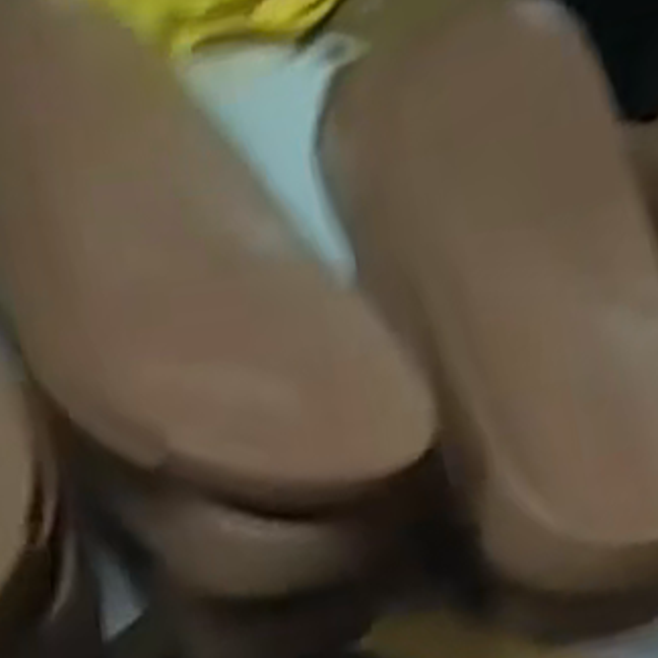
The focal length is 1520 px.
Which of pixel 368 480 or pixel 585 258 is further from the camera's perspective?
pixel 585 258

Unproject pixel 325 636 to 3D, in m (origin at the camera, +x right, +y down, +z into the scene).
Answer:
(-0.001, 0.107, 0.524)

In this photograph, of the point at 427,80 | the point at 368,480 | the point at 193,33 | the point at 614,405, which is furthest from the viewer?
the point at 193,33

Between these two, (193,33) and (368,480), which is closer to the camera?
(368,480)

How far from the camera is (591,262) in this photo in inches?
21.21

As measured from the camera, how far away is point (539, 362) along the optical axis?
0.517 m

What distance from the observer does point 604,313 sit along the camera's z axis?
0.528 meters

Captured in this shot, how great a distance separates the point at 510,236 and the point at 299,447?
0.130m

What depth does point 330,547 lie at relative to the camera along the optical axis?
464mm

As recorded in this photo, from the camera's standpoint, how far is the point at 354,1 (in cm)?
78.0

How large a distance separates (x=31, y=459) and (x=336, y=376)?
0.102 metres

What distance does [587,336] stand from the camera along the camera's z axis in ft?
1.718

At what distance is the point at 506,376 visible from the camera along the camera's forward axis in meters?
0.514

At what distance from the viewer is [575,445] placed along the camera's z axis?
1.634ft

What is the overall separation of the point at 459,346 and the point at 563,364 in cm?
3.6

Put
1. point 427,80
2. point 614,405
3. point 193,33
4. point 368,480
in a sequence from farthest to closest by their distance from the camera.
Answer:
point 193,33
point 427,80
point 614,405
point 368,480

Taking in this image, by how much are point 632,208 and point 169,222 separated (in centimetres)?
16.5

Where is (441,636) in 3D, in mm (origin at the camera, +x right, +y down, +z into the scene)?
(40, 107, 527)

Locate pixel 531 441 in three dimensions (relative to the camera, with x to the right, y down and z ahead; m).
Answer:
(0.066, 0.037, 0.499)

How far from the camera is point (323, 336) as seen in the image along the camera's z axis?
0.498 metres

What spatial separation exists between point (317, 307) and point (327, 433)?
56 millimetres

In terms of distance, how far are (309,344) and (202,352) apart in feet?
0.114
